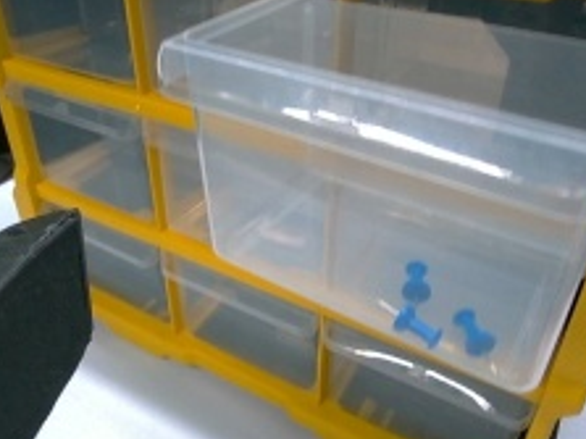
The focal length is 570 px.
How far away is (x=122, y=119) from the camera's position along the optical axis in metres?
0.332

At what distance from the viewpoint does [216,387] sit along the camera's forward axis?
41.6cm

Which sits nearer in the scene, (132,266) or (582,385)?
(582,385)

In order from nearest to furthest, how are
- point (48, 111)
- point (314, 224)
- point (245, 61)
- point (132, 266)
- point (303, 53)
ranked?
point (245, 61) → point (314, 224) → point (303, 53) → point (48, 111) → point (132, 266)

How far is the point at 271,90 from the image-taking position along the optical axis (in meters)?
0.140

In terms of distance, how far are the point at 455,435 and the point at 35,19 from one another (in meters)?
0.349

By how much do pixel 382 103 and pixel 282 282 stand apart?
3.27 inches

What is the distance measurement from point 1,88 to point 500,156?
362 mm

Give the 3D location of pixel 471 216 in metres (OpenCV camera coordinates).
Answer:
(0.042, -0.001, 0.135)

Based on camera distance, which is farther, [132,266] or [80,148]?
[132,266]

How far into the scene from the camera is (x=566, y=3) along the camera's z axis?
0.191 m

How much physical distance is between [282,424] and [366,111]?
0.313m

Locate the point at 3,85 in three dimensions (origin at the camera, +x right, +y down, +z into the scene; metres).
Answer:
(-0.193, -0.090, 0.374)

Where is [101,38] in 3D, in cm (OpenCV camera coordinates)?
(-10.9, -10.3, 31.8)

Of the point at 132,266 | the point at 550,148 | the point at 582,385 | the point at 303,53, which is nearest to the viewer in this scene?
the point at 550,148

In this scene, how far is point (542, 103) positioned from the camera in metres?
0.178

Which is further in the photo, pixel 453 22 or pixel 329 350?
pixel 329 350

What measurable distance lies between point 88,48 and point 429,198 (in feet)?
0.859

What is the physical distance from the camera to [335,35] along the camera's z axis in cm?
20.6

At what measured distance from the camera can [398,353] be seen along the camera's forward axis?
308mm

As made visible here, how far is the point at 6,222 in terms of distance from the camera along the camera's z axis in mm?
586

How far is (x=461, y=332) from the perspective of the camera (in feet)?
0.522

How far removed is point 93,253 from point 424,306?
0.339 m
